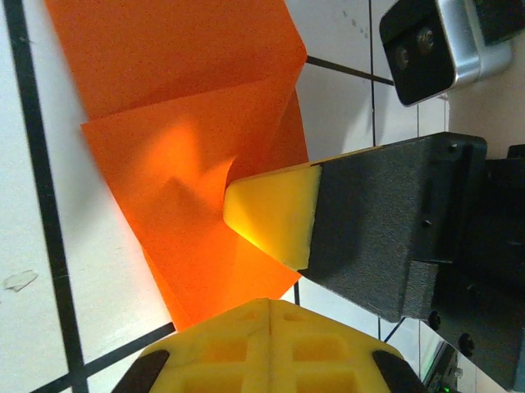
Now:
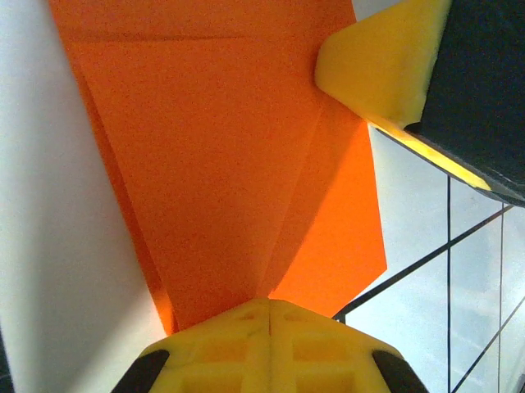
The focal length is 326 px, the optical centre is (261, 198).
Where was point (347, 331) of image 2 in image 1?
on the gripper
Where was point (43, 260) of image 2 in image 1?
[90, 195]
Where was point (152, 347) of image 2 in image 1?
on the gripper
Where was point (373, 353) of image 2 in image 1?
on the gripper
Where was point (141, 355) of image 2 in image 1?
on the gripper
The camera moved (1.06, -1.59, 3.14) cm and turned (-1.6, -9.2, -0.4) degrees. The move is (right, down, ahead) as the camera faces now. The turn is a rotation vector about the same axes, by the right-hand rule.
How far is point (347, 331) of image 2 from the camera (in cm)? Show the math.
In image 1: it moves with the camera, so can't triangulate
Estimated depth ≈ 7.2 cm
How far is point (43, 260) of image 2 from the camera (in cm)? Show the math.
In image 1: (90, 195)
Lens distortion: small
Without the rotation = (90, 195) rotated by (1.6, 9.2, 0.4) degrees = (152, 185)
Parallax in x = 152 - 43 = 109 px
Pixels from centre = 152 - 261 = -109 px
Depth = (focal length * move right - pixels from centre * move ahead) / parallax = (326 * 1.06 - (-109) * 3.14) / 109 = (345.56 - (-342.26)) / 109 = 687.82 / 109 = 6.3 cm
